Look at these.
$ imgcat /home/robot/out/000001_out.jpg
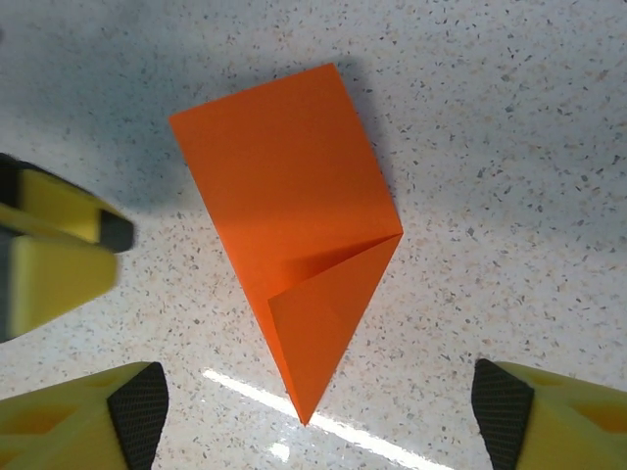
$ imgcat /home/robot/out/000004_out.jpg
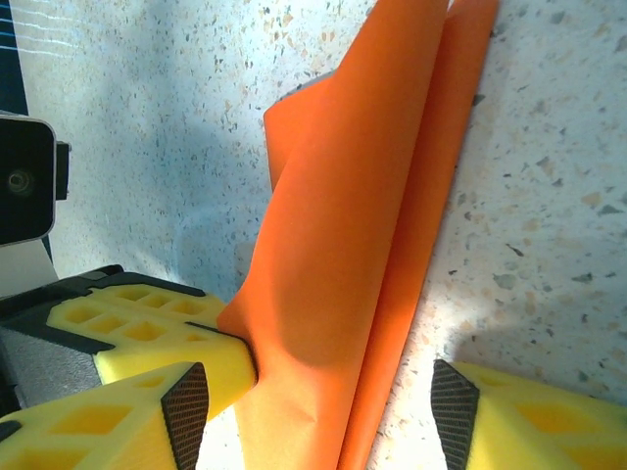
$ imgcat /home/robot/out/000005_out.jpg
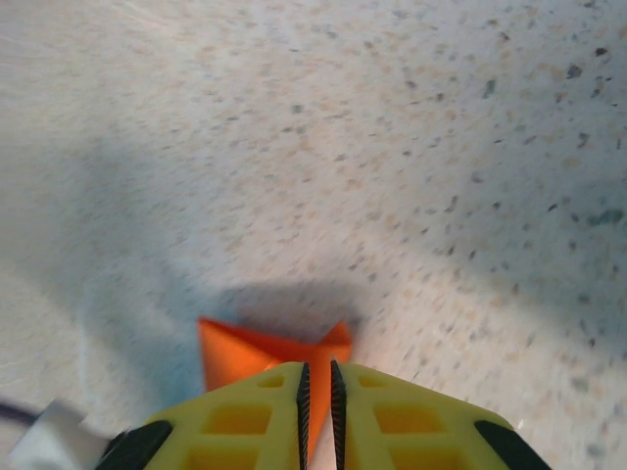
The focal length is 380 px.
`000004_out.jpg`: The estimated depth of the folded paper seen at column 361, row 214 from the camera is 9 cm.
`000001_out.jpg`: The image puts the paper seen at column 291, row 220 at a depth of 21 cm.
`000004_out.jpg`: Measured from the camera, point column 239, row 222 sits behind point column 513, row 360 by 8 cm.
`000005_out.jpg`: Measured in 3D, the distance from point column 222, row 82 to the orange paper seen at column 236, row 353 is 12 cm.
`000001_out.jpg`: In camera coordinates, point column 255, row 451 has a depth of 24 cm.
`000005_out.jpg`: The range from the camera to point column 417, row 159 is 12 cm.
